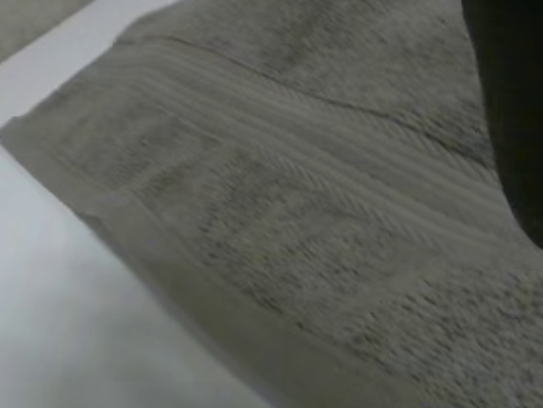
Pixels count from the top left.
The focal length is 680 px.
Query: the depth at the spot at pixel (23, 403), in cm? Roughly is fine.
Result: 25 centimetres
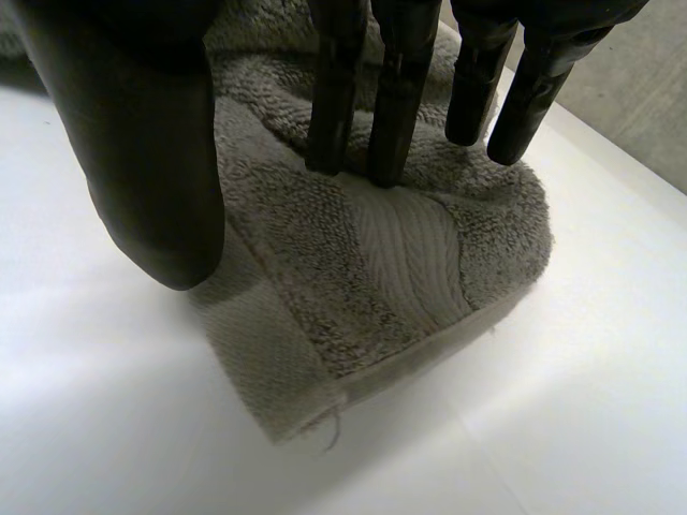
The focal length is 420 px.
Query: the depth at the spot at pixel (664, 48), in cm? Roughly is fine.
Result: 51 centimetres
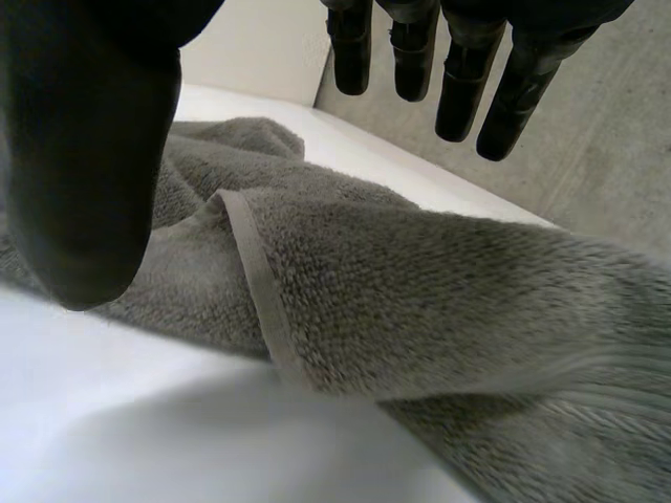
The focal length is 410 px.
Query: the depth at the spot at pixel (559, 112), in cm? Roughly is fine.
Result: 62 centimetres
